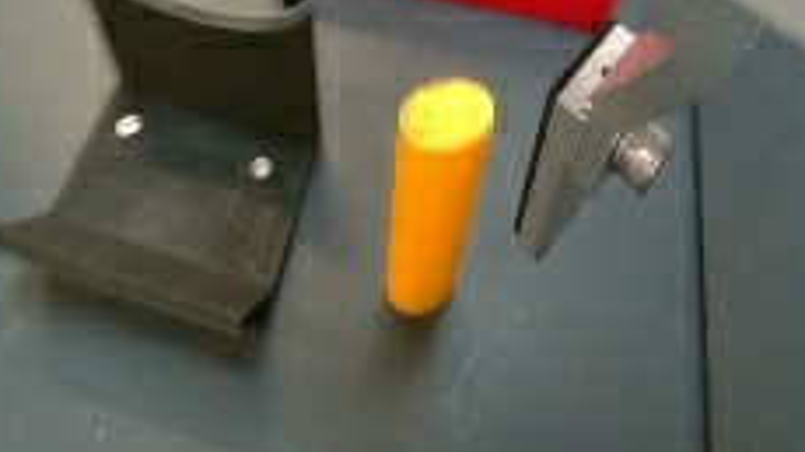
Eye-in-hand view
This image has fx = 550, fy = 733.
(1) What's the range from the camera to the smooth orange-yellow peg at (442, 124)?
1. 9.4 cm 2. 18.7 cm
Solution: 2
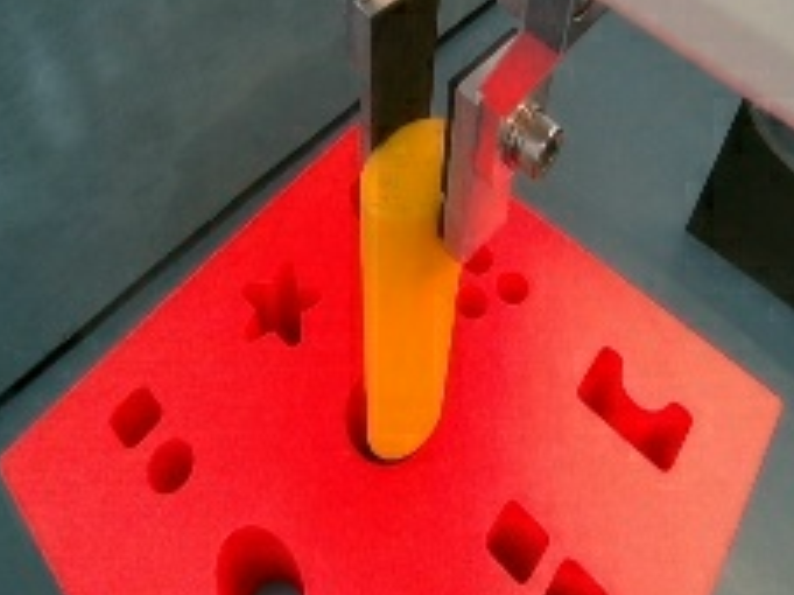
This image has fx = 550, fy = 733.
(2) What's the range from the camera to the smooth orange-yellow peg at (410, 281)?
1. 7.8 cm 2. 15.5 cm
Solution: 2
